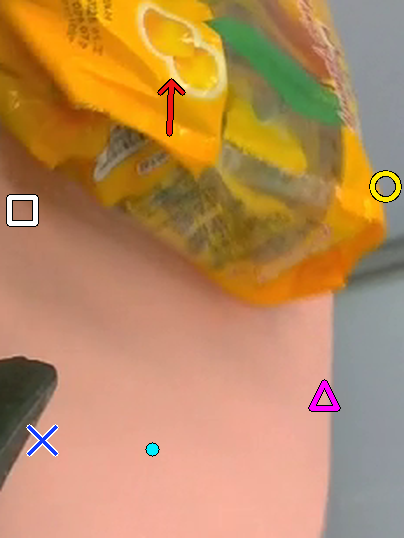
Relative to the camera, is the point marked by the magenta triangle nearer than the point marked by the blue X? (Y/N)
N
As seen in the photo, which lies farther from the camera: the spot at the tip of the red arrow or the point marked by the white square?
point marked by the white square
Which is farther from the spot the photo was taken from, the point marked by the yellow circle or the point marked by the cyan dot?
point marked by the yellow circle
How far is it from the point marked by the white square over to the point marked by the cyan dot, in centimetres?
8.5
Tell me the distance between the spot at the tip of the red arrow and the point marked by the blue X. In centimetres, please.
10.4
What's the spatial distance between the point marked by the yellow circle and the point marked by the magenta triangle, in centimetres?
36.6
